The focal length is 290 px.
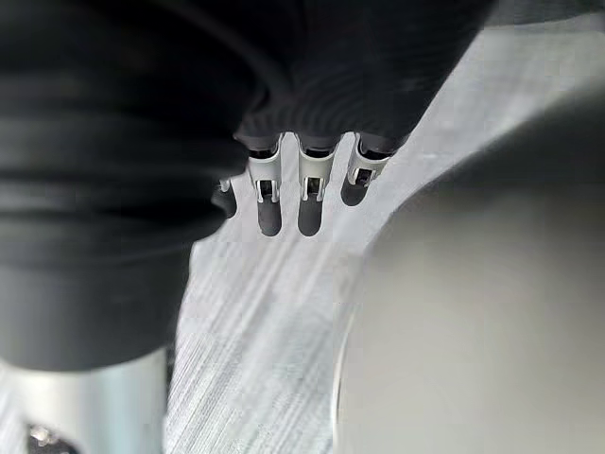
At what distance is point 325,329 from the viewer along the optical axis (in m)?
0.559

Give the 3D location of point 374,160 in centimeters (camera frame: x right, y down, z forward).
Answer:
(4.0, -3.9, 14.1)

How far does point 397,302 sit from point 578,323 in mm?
85

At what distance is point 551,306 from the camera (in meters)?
0.128

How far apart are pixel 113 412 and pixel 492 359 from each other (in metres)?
0.156

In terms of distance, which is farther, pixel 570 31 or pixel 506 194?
pixel 570 31

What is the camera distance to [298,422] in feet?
1.789

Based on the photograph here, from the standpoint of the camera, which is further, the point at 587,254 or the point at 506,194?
the point at 506,194

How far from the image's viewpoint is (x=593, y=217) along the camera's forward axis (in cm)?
13.4

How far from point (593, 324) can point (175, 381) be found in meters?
0.773

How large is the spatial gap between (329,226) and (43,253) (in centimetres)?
57.0

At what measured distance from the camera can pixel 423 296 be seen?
172 mm

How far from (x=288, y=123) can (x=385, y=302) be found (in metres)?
0.149

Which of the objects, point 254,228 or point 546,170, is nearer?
point 546,170

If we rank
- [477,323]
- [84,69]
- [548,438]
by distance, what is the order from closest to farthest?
1. [84,69]
2. [548,438]
3. [477,323]

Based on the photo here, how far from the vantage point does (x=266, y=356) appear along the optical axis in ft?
1.975

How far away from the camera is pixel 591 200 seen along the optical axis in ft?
0.454

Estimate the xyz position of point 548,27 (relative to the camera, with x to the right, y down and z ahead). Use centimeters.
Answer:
(45.5, -37.7, 49.2)

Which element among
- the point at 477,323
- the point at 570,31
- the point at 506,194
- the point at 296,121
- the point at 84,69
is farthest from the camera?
the point at 570,31

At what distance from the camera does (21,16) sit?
0.032 m

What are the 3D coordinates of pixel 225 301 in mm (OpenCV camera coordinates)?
(-163, 148, 675)

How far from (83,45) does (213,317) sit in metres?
0.703

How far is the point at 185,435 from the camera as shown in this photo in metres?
0.646
